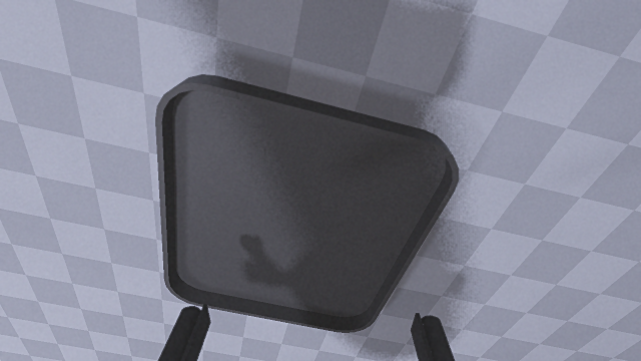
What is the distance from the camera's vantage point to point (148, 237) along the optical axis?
190 mm

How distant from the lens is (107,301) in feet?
0.753

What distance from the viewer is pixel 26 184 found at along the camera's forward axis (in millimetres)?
171

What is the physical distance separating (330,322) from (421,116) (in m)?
0.155

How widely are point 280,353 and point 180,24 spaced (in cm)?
25.0

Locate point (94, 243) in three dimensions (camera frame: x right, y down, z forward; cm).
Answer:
(-14.4, 4.0, 19.5)

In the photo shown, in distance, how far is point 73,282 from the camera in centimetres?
21.9

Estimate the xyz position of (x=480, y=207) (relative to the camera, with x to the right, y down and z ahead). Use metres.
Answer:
(0.086, 0.014, 0.165)

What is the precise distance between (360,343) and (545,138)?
0.641 ft

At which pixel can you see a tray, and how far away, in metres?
[291,203], 0.166 metres

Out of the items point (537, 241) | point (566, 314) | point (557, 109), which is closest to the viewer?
point (557, 109)

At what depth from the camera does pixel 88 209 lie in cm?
17.9

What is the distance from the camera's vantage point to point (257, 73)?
0.432 feet

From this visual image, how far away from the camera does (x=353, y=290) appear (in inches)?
8.03

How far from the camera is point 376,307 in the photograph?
20.0 centimetres

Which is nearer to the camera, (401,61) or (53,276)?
(401,61)

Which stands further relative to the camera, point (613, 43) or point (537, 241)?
point (537, 241)

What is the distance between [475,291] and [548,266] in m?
0.045
